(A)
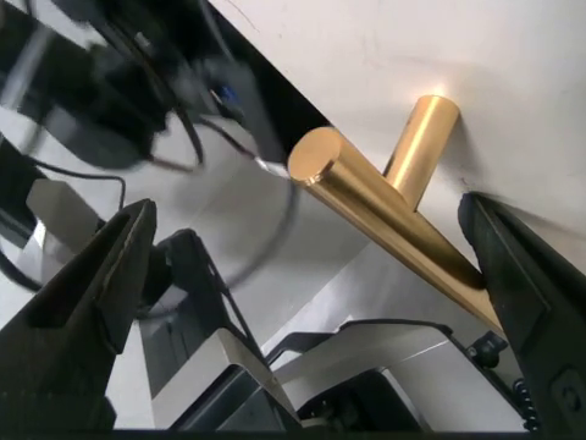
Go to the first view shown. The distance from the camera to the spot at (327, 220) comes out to 34.1 inches.
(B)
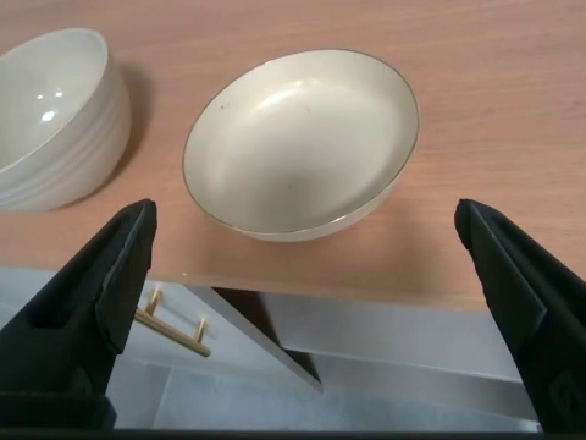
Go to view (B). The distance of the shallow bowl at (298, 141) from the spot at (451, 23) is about 6.6 inches.
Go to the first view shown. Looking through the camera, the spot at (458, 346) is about 29.2 inches away.
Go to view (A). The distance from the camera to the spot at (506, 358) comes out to 26.7 inches.
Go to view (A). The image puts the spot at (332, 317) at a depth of 38.5 inches.
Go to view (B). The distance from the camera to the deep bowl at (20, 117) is 13.0 inches.
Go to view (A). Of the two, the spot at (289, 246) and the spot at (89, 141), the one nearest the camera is the spot at (89, 141).
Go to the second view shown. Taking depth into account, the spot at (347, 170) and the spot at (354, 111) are 1.8 inches apart.
